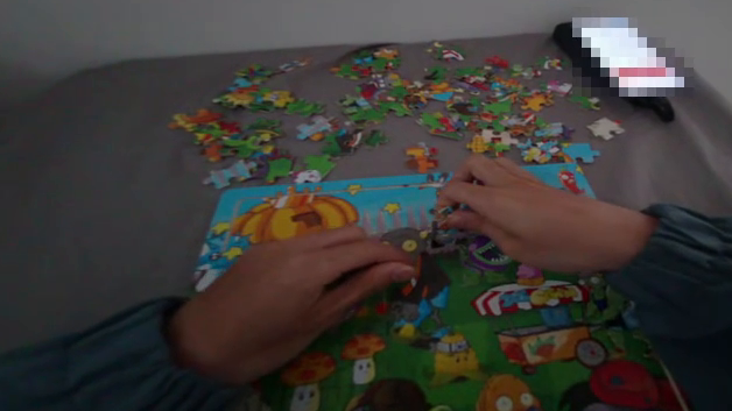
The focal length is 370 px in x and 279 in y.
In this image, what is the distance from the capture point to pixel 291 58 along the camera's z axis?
429mm

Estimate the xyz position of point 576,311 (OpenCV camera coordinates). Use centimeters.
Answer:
(13.8, 9.6, 24.5)

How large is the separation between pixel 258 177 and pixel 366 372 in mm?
207

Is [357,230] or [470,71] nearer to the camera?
[357,230]

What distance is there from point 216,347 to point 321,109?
0.886ft

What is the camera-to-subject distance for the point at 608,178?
0.956 feet

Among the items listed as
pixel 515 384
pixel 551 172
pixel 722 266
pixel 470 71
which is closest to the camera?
pixel 722 266

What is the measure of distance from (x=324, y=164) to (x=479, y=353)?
22.3 centimetres

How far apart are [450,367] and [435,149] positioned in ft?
0.701

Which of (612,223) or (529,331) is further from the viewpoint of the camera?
(529,331)

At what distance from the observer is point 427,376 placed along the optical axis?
24.7cm

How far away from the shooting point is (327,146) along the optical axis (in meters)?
0.357

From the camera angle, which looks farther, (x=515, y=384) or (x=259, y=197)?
(x=259, y=197)

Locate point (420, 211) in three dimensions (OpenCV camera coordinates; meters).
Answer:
(0.043, 0.008, 0.309)

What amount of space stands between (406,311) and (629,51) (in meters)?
0.436

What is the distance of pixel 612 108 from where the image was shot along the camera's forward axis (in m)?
0.329

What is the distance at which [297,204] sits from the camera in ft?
1.081

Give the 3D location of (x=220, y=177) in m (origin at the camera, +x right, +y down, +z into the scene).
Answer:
(-0.115, -0.034, 0.356)

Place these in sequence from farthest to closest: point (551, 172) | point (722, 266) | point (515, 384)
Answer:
point (551, 172), point (515, 384), point (722, 266)

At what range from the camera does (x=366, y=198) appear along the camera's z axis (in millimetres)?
324

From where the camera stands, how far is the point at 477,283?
0.268 m

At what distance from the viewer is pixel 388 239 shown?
300 mm

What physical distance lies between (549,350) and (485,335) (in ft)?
0.133
